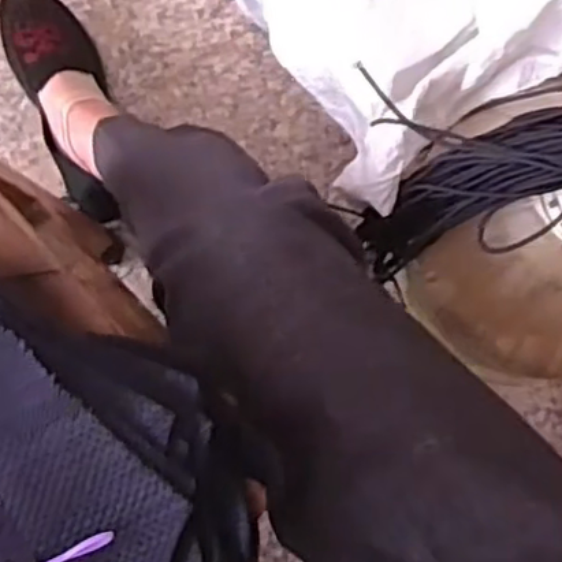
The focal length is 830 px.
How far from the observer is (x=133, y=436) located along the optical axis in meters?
0.370

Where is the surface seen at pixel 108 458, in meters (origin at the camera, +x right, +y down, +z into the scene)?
(-0.078, 0.081, 0.367)

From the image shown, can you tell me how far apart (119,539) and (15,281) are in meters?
0.160

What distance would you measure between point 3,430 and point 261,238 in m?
0.168

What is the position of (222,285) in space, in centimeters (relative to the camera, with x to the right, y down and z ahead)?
(-3.2, 0.3, 45.5)

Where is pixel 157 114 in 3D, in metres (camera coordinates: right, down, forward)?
(-0.127, -0.168, 0.866)

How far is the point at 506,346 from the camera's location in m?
0.549

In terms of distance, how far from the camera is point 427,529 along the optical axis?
0.422 m

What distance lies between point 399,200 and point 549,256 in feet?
0.355

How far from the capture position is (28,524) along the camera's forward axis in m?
0.361

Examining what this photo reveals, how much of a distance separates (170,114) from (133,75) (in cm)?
6.2

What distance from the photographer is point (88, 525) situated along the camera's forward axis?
36.1cm

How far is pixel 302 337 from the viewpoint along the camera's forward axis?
1.435 feet

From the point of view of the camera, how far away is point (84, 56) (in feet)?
2.758

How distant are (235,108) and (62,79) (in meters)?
0.187

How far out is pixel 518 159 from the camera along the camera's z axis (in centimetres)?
43.0

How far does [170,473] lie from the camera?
1.197 feet

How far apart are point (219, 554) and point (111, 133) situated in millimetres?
455
